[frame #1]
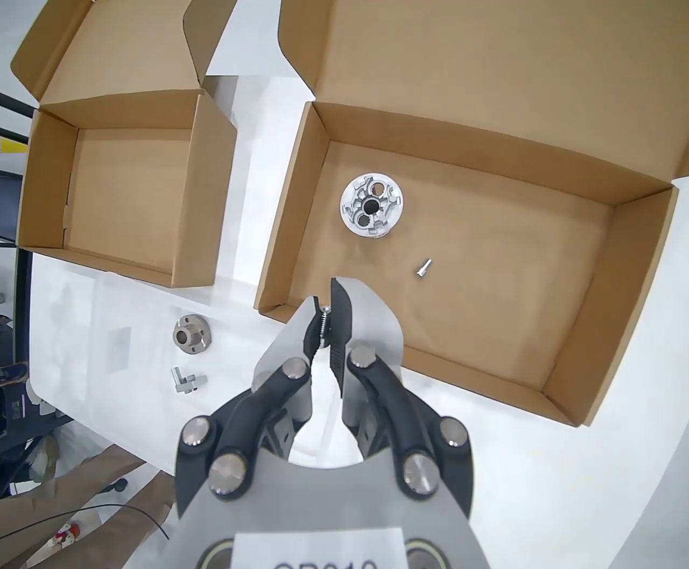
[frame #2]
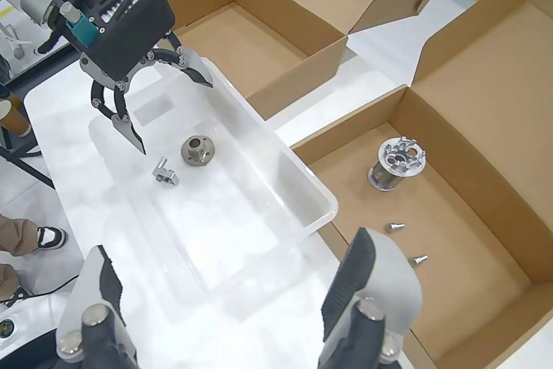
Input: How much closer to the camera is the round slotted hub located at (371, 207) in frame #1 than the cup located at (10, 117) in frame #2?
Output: 44.6 centimetres.
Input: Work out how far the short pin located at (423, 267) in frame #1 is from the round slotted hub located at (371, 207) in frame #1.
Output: About 9.1 centimetres.
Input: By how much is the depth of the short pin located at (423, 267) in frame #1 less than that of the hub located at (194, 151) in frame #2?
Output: 10.0 centimetres.
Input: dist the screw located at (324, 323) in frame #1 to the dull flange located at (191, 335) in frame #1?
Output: About 29.9 centimetres.
